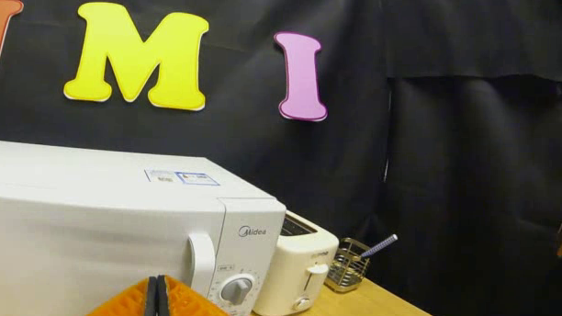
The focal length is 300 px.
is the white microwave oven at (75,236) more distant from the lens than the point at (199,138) no
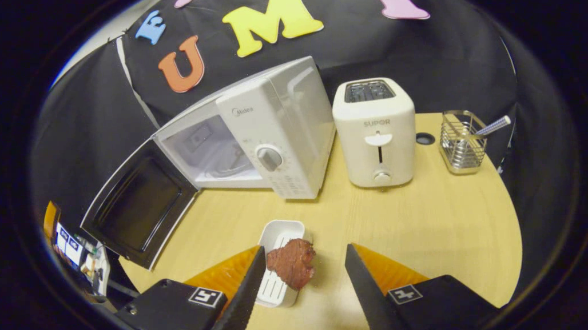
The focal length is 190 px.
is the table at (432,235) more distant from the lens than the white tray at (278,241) no
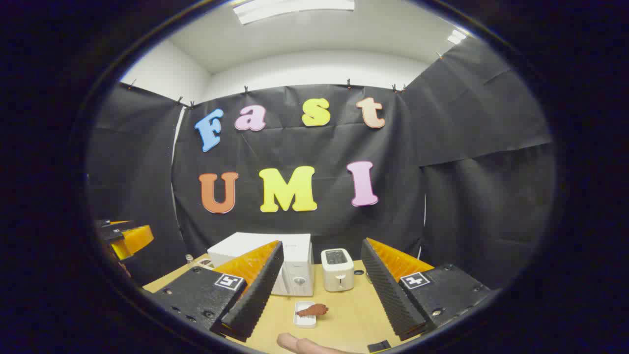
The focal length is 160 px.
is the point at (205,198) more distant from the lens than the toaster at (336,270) yes
